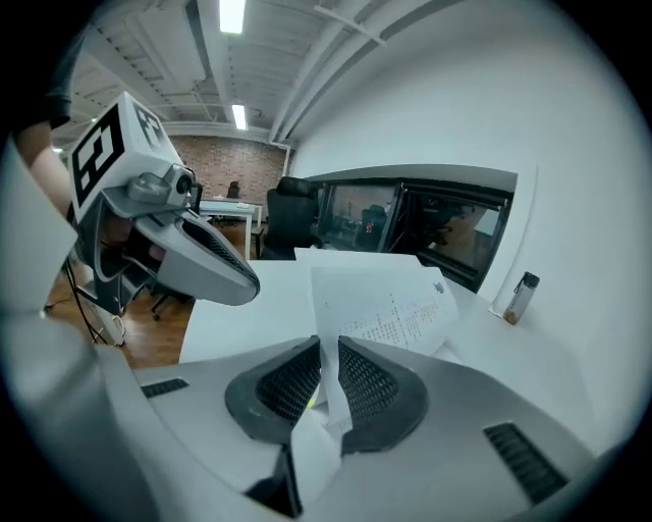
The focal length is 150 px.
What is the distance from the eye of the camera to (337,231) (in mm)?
2373

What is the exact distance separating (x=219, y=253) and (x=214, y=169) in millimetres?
4492

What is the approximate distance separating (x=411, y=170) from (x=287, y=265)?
44.03 inches

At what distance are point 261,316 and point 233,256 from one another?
0.174 meters

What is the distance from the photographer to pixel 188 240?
0.086 metres

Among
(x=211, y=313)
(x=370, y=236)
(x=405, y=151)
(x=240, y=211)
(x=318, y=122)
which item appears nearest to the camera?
(x=211, y=313)

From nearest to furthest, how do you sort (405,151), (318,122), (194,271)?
(194,271) < (405,151) < (318,122)

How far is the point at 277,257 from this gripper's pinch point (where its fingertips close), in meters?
1.342

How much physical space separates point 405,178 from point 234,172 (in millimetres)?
3923

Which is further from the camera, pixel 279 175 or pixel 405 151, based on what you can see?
pixel 279 175

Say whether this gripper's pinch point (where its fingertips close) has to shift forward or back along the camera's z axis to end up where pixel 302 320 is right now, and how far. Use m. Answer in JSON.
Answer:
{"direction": "forward", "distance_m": 0.164}

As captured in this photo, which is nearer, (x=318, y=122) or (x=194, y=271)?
(x=194, y=271)

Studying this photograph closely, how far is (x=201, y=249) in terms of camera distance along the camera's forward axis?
9.1 cm

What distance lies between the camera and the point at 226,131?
259.1cm

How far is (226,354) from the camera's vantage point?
0.172m

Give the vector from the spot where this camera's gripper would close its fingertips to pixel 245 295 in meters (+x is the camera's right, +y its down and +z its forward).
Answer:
(-0.060, -0.026, 0.006)

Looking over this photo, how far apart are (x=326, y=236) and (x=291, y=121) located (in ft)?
7.220

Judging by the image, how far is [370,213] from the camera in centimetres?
174.3

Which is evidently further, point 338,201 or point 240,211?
point 338,201

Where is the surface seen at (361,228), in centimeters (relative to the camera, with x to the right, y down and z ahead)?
(40.3, -40.7, 190.2)

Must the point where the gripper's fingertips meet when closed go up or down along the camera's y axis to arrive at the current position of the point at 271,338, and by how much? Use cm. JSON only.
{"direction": "down", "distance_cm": 6.9}

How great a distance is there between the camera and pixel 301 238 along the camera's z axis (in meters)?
1.527

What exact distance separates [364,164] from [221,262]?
1521 millimetres

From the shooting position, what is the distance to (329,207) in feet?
8.564

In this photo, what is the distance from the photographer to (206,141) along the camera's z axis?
8.422 ft

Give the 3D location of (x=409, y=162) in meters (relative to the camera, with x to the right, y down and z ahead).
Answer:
(0.543, -0.671, 0.877)

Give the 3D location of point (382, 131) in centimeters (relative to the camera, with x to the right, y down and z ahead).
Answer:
(45.7, -111.8, 105.3)
